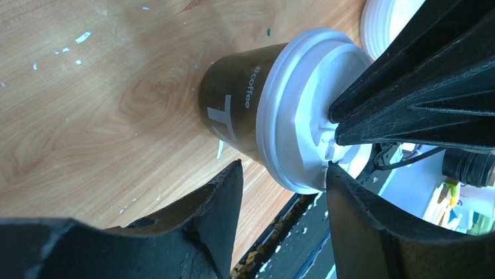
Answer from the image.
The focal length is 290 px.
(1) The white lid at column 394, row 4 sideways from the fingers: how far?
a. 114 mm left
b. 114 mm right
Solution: b
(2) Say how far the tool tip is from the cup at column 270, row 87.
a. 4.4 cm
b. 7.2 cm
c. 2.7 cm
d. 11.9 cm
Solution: a
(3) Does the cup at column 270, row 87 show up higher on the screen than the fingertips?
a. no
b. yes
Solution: b
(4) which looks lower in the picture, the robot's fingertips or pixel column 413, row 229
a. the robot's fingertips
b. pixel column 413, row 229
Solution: b
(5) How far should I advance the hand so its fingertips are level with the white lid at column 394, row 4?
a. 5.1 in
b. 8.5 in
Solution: b
